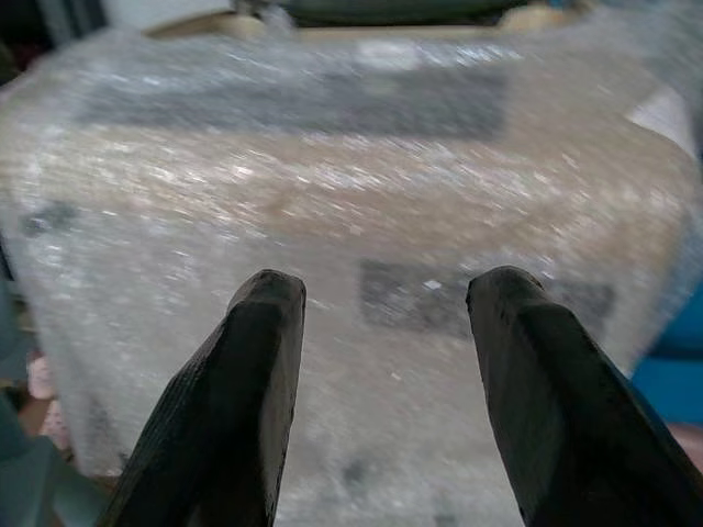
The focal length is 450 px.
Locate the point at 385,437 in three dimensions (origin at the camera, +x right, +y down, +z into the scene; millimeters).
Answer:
(24, 122, 301)

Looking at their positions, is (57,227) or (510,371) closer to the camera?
(510,371)

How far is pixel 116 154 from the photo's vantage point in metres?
0.300

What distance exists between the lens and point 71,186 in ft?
1.008

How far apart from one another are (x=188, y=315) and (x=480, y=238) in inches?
8.18

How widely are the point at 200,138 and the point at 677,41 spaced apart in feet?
0.927

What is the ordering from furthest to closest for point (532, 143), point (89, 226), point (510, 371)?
point (89, 226)
point (532, 143)
point (510, 371)

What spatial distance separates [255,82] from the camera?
11.15 inches

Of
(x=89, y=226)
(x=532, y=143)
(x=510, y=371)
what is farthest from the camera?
(x=89, y=226)

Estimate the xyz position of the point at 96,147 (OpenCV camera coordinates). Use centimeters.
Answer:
(-17.6, -7.6, 30.9)

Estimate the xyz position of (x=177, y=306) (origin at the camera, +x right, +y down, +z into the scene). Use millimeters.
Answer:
(-123, 35, 319)

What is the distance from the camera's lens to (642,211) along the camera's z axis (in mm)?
212

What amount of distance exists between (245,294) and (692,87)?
0.256m

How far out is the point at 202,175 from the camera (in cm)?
27.6

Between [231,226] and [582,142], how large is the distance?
0.201 metres

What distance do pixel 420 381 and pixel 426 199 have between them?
0.117 m

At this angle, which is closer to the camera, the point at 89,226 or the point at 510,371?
the point at 510,371

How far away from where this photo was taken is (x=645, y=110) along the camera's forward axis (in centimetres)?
22.1

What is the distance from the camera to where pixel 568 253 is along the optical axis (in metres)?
0.228

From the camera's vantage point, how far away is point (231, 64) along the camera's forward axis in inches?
11.58

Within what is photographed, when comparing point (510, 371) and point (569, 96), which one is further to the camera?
point (569, 96)

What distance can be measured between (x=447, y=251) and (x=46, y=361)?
36.5cm

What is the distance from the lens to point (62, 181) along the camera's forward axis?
0.308 metres
